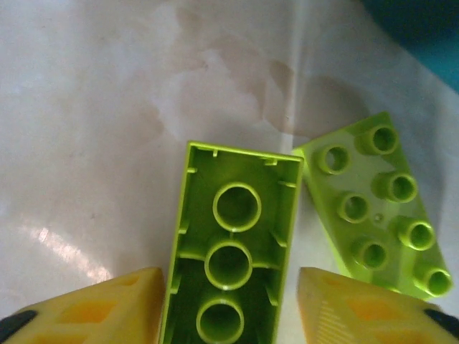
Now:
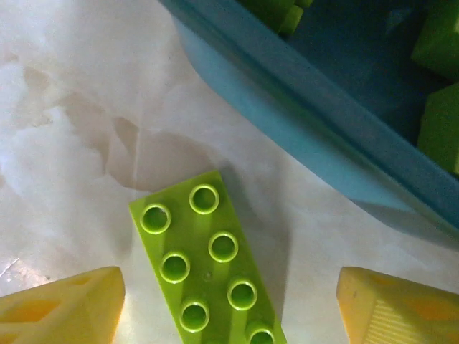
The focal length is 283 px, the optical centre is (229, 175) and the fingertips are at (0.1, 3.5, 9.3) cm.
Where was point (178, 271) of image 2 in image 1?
[355, 212]
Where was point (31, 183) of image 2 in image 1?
[189, 129]
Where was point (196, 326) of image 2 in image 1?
[373, 265]
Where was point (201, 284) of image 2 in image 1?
[371, 226]
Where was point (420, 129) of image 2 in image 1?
out of view
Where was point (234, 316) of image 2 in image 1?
[402, 259]
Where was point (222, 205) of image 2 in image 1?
[399, 146]
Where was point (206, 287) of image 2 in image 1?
[377, 229]
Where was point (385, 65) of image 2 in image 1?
out of view
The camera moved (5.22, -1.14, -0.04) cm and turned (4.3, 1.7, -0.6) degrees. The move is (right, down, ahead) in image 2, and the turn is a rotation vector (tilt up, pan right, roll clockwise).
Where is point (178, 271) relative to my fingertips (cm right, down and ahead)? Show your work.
Same point in image 1: (355, 212)
Lens distortion: small
Without the rotation = (355, 212) rotated by (-4.3, -1.7, 0.6) degrees = (346, 235)
Parallax in x = 346 - 178 = 168 px
Pixels from centre = 346 - 229 = 117 px
Depth = (focal length * move right - pixels from centre * move ahead) / parallax = (283 * 5.22 - 117 * (-0.04)) / 168 = (1477.26 - (-4.68)) / 168 = 1481.94 / 168 = 8.8 cm
Right of the camera = (x - centre x) * depth / focal length = (178 - 229) * 8.8 / 283 = -1.6 cm
Down from the camera = (y - centre y) * depth / focal length = (271 - 175) * 8.8 / 283 = 3.0 cm
Offset = (right, down, depth) - fingertips = (-1.6, 3.0, 8.8) - (0.1, 3.5, 9.3) = (-1.7, -0.5, -0.5) cm
Would the fingertips close on that exact spot? yes
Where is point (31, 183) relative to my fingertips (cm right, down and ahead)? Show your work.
Same point in image 1: (189, 129)
Lens distortion: small
Without the rotation = (189, 129) rotated by (-4.3, -1.7, 0.6) degrees = (181, 150)
Parallax in x = 181 - 31 = 150 px
Pixels from centre = 181 - 229 = -48 px
Depth = (focal length * move right - pixels from centre * move ahead) / parallax = (283 * 5.22 - (-48) * (-0.04)) / 150 = (1477.26 - 1.92) / 150 = 1475.34 / 150 = 9.8 cm
Right of the camera = (x - centre x) * depth / focal length = (31 - 229) * 9.8 / 283 = -6.9 cm
Down from the camera = (y - centre y) * depth / focal length = (183 - 175) * 9.8 / 283 = 0.3 cm
Offset = (right, down, depth) - fingertips = (-6.9, 0.3, 9.8) - (0.1, 3.5, 9.3) = (-7.0, -3.2, 0.5) cm
Would the fingertips close on that exact spot? no
